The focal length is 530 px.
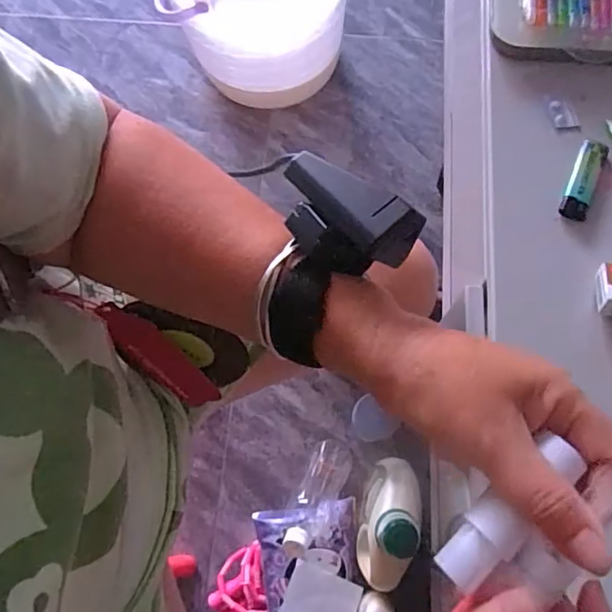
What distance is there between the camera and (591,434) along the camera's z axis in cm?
21.2

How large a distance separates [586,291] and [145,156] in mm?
345

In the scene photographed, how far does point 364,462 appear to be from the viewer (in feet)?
2.480

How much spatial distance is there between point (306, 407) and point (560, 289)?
44.5 centimetres

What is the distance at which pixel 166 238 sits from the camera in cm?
26.4

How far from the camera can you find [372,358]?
0.231 m

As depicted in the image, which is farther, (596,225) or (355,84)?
(355,84)

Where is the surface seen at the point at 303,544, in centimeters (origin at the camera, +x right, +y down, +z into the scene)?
(-0.1, 26.5, 61.5)

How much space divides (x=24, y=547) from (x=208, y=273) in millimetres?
136

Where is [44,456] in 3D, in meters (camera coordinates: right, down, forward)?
(-0.113, 0.065, 0.245)

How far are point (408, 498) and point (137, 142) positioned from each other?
1.575 feet

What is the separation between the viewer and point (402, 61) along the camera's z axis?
2.978 feet

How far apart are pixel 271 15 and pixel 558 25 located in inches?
15.14

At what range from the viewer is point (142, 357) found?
367 mm

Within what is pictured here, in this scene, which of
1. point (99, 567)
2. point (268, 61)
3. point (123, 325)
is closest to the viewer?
point (99, 567)

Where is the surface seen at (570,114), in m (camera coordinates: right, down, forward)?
(0.231, -0.168, 0.436)

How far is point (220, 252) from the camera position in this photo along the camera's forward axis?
0.256 m

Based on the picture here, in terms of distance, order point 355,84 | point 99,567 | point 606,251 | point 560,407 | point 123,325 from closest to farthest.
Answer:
point 560,407 → point 99,567 → point 123,325 → point 606,251 → point 355,84

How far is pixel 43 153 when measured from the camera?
0.232 m

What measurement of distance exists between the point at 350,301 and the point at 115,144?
0.478 ft

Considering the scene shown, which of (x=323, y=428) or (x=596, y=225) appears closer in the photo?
(x=596, y=225)

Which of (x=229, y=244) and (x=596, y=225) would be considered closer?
(x=229, y=244)

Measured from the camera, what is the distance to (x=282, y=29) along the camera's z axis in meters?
0.702
